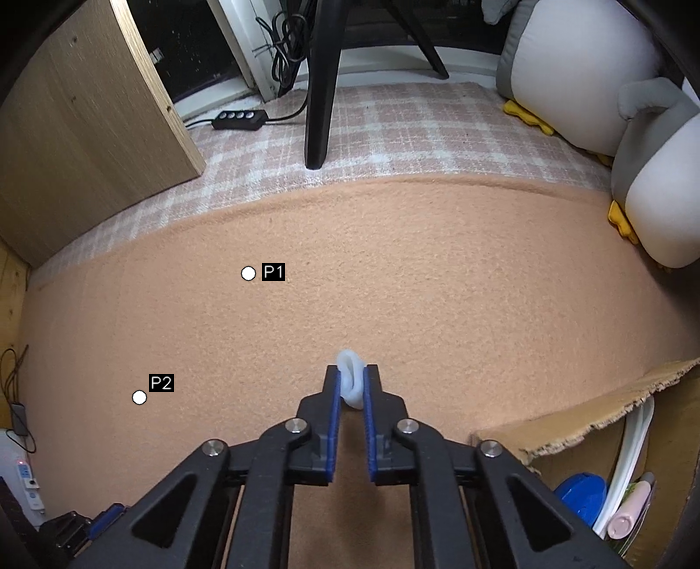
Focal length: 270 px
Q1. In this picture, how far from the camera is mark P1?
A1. Measured from the camera, mark P1 is 16.2 cm away.

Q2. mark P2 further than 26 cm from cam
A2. no

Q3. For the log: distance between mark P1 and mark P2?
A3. The direct distance between mark P1 and mark P2 works out to 13.4 cm.

